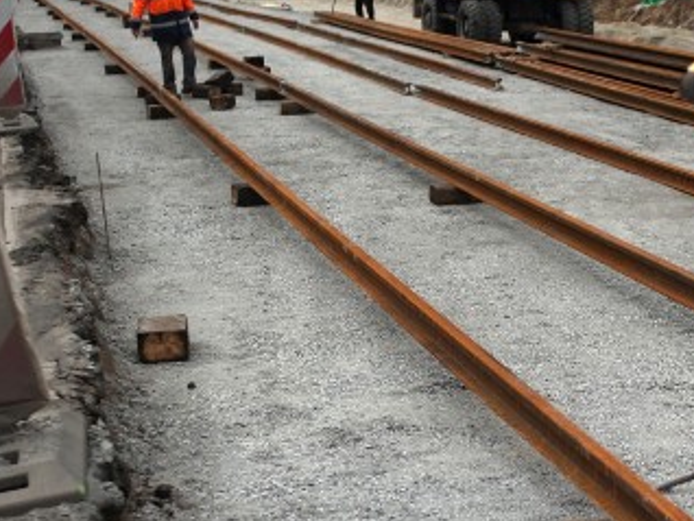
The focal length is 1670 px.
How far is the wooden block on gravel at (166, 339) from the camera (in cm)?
835.2
